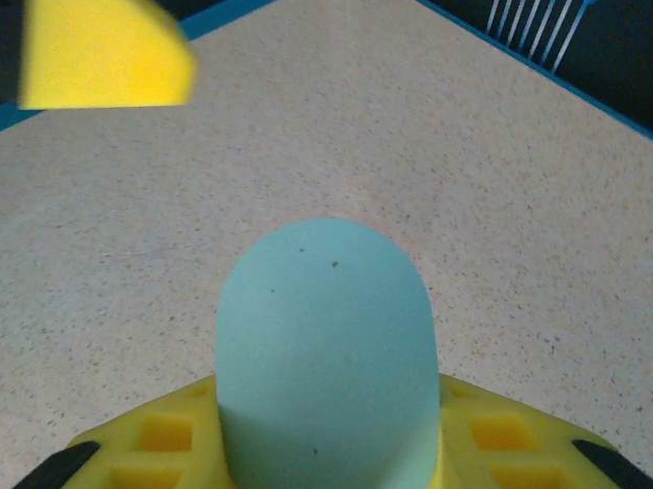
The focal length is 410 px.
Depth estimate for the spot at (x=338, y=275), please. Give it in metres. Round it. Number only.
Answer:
0.07
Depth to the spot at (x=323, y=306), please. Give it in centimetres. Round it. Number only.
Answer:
7
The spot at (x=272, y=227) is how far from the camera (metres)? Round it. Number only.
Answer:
0.41
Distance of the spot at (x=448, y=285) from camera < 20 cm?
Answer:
no
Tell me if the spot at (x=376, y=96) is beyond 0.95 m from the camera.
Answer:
no
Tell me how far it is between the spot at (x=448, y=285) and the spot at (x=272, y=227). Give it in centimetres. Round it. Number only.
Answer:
18
